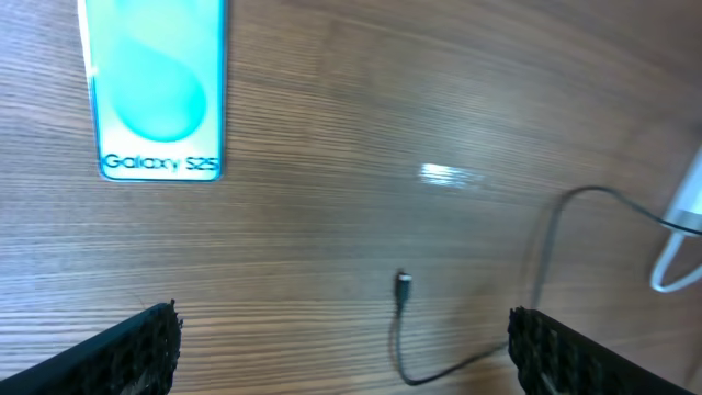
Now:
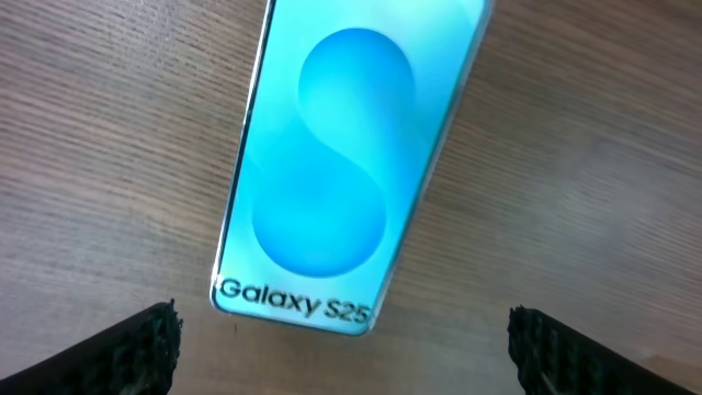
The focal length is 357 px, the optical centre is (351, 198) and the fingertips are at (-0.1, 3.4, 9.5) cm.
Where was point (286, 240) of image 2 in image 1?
[142, 119]
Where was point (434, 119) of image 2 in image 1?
[214, 19]
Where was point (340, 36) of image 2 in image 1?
out of view
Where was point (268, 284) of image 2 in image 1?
[139, 153]
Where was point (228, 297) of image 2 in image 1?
[113, 168]
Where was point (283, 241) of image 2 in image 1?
[141, 121]
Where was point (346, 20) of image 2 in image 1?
out of view
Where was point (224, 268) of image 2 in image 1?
[103, 146]
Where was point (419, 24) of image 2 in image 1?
out of view
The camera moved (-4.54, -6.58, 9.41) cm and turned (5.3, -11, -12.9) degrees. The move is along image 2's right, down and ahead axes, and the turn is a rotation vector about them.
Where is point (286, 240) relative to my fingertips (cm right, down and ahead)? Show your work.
In image 1: (142, 119)
Lens distortion: small
Corrected for the turn = (142, 119) rotated by (-5.3, 11, 12.9) degrees = (245, 125)
Disparity in y = 125 - 240 = -115 px
Pixels from centre = 125 - 198 = -73 px
Depth = (focal length * move down - pixels from centre * move ahead) / disparity = (357 * (-6.58) - (-73) * 9.41) / (-115) = (-2349.06 - (-686.93)) / (-115) = -1662.13 / (-115) = 14.5 cm
Right of the camera = (x - centre x) * depth / focal length = (286 - 351) * 14.5 / 357 = -2.6 cm
Down from the camera = (y - centre y) * depth / focal length = (240 - 198) * 14.5 / 357 = 1.7 cm
From the fingertips = (right, down, depth) - fingertips = (-2.6, 1.7, 14.5) - (-0.1, 3.4, 9.5) = (-2.5, -1.7, 5.0) cm
Between the fingers? no
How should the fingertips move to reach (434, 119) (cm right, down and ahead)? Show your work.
In image 1: (214, 19)
Lens distortion: small
Corrected for the turn = (214, 19) rotated by (-5.3, 11, 12.9) degrees = (327, 49)
Disparity in x = 327 - 434 = -107 px
Pixels from centre = 327 - 351 = -24 px
Depth = (focal length * move right - pixels from centre * move ahead) / disparity = (357 * (-4.54) - (-24) * 9.41) / (-107) = (-1620.78 - (-225.84)) / (-107) = -1394.94 / (-107) = 13.0 cm
Right of the camera = (x - centre x) * depth / focal length = (434 - 351) * 13.0 / 357 = 3.0 cm
Down from the camera = (y - centre y) * depth / focal length = (119 - 198) * 13.0 / 357 = -2.9 cm
From the fingertips = (right, down, depth) - fingertips = (3.0, -2.9, 13.0) - (-0.1, 3.4, 9.5) = (3.1, -6.3, 3.5) cm
Between the fingers? no
